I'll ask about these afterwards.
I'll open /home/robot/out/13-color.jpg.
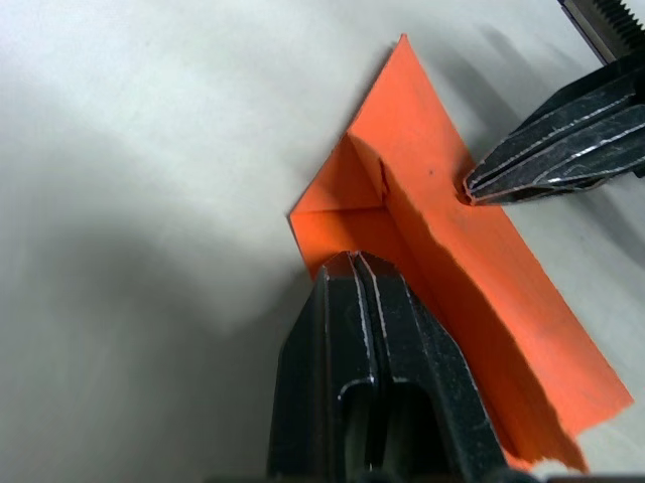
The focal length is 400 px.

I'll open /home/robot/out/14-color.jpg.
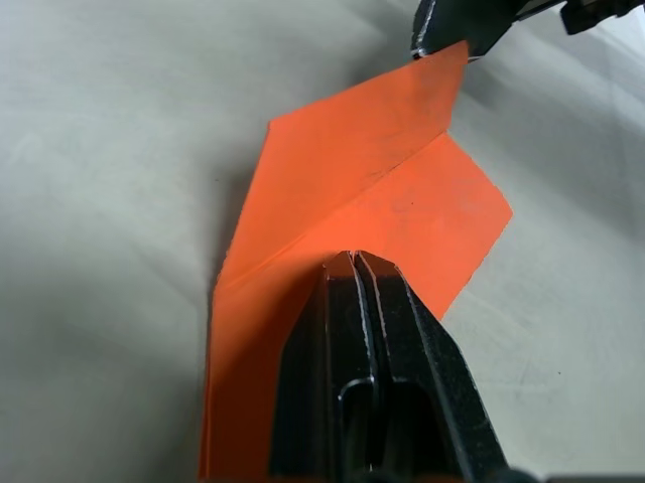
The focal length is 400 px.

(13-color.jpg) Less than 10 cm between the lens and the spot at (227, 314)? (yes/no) yes
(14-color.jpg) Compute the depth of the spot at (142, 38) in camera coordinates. Its depth is about 12.1 cm.
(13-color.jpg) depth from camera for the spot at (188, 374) It's 7.5 cm away.
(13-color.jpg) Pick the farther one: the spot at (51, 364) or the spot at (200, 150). The spot at (200, 150) is further away.
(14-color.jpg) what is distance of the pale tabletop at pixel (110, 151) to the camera It's about 9.8 cm away.
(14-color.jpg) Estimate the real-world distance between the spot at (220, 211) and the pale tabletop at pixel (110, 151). Estimated: 3.1 cm.
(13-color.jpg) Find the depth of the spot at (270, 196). Close to 9.9 cm.
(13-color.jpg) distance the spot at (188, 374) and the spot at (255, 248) The distance is about 3.1 cm.
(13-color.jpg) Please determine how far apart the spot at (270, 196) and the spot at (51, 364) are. Somewhere around 5.7 cm.
